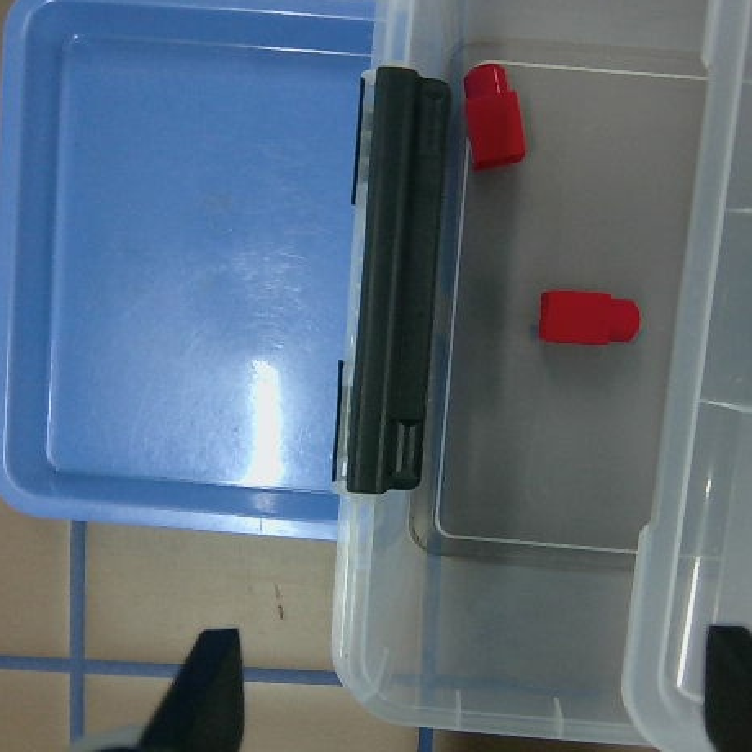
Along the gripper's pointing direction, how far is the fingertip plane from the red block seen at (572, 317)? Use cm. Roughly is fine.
Approximately 30 cm

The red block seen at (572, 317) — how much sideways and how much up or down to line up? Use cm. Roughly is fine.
8 cm to the right and 5 cm up

